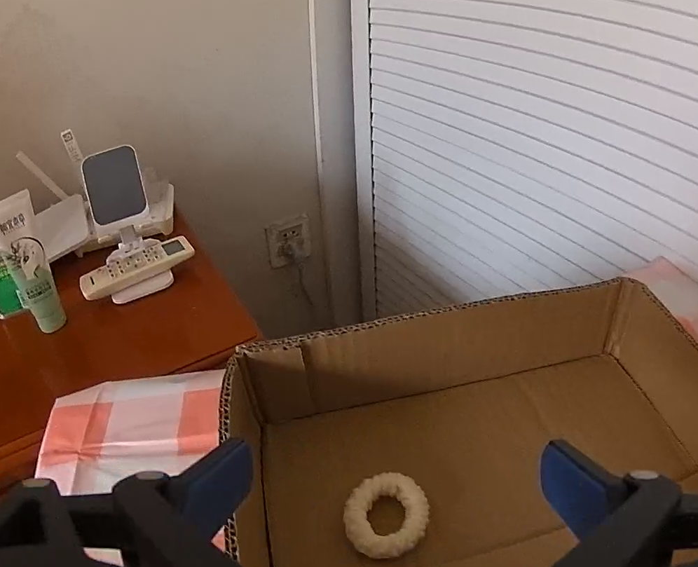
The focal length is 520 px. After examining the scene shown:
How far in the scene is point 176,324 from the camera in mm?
502

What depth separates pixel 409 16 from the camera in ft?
2.161

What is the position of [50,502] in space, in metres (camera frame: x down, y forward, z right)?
(0.039, 0.080, -0.057)

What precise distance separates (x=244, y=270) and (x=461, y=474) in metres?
0.736

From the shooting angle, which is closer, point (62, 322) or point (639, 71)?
point (639, 71)

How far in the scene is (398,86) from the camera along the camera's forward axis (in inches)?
29.18

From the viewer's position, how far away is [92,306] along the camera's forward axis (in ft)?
1.753

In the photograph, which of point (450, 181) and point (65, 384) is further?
point (450, 181)

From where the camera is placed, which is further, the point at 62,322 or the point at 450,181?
the point at 450,181

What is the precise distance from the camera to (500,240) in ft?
2.171

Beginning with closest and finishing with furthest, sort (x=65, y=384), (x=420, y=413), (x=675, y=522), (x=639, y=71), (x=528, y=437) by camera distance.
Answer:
(x=675, y=522) < (x=528, y=437) < (x=420, y=413) < (x=639, y=71) < (x=65, y=384)

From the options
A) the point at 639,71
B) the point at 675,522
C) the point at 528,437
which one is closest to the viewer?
the point at 675,522

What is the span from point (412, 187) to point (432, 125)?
120mm

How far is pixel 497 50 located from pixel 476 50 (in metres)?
0.036

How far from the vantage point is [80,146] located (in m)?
0.681

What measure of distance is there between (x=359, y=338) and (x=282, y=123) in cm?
64.1

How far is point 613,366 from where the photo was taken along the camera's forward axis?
0.317 metres

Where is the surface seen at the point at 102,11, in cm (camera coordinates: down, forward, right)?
(-38.3, 60.2, -35.1)

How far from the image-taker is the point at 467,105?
625mm

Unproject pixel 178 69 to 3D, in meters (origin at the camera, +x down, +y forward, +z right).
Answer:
(-0.321, 0.707, -0.258)

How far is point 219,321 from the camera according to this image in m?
0.503

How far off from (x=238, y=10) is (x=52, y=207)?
39.2cm

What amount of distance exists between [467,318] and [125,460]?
229mm
